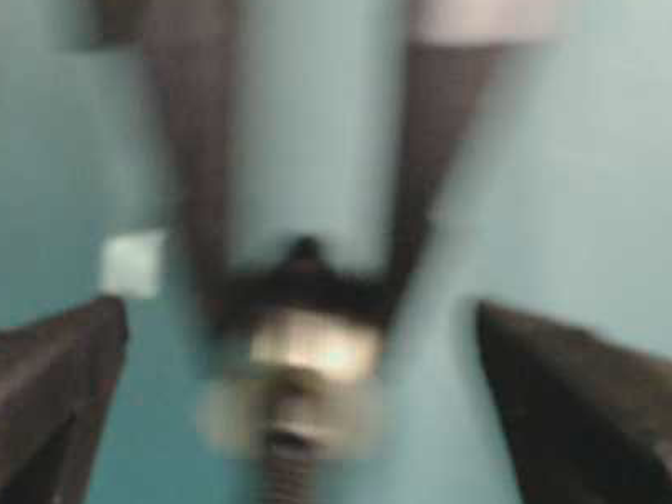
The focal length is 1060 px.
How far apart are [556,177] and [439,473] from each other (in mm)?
85

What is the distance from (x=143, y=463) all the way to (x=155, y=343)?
2.8cm

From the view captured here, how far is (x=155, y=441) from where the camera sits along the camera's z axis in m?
0.238

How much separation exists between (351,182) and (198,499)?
8.9cm

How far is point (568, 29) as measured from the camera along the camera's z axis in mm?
298

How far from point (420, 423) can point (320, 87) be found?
0.301 ft

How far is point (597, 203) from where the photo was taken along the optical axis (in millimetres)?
275

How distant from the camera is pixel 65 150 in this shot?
0.261m

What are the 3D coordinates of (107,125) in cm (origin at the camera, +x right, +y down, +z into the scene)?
(-5.7, -3.2, 26.5)

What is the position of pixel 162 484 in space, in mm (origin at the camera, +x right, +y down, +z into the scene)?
(-39, 52, 234)

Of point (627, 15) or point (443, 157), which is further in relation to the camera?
point (627, 15)

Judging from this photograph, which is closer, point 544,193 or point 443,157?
point 443,157

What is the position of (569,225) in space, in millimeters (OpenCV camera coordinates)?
(60, -7, 271)

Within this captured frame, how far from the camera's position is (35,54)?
0.887 feet

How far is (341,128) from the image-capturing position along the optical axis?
276mm

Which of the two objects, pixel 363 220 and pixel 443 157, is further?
pixel 363 220

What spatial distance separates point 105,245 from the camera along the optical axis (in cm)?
25.2

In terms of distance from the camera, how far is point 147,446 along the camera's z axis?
0.238 metres

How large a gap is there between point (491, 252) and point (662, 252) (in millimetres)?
46

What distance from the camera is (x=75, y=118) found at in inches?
10.41

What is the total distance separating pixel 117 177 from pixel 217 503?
0.083 m
